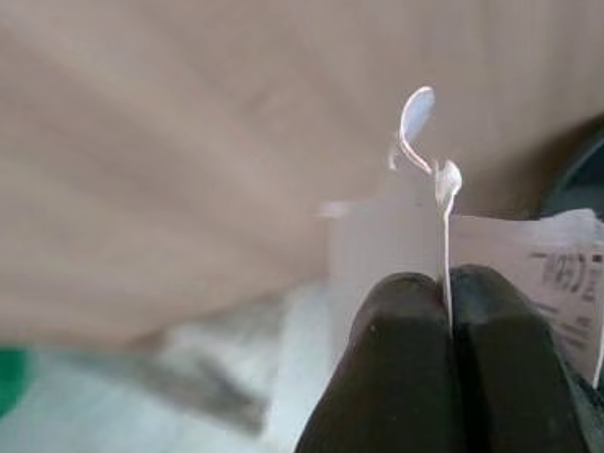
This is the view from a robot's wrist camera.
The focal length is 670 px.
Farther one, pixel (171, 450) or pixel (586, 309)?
pixel (171, 450)
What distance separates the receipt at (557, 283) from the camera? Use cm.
11.3 cm
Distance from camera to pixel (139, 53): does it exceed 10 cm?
yep
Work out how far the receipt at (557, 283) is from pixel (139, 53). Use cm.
17.8 cm
